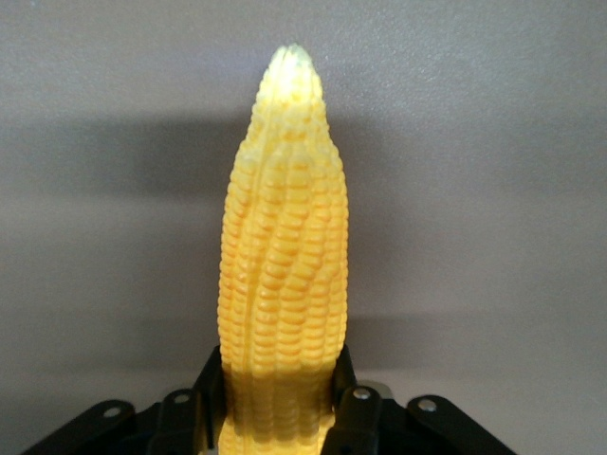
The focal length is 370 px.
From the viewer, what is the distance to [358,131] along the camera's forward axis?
0.141m

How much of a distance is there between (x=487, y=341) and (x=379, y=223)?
0.252 feet

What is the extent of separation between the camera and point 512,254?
6.06 inches

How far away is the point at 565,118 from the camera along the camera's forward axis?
0.137 meters

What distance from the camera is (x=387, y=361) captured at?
0.560 ft

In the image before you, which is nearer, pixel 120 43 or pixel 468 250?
pixel 120 43

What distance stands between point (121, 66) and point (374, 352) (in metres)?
0.158

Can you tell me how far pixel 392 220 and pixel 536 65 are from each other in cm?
7.6

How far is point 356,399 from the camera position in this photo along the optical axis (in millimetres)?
113

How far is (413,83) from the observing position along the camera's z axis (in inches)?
5.32

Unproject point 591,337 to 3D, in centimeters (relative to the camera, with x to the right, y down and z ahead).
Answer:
(12.9, 4.9, 16.5)

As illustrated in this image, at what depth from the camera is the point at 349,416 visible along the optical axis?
103mm

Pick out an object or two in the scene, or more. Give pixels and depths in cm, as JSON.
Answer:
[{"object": "corn", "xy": [282, 237], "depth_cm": 11.1}]

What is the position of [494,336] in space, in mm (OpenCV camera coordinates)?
(86, 49, 165)

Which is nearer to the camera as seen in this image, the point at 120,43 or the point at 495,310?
the point at 120,43

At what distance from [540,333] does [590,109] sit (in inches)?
3.79

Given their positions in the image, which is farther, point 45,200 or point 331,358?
point 45,200

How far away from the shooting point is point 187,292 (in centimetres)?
16.2
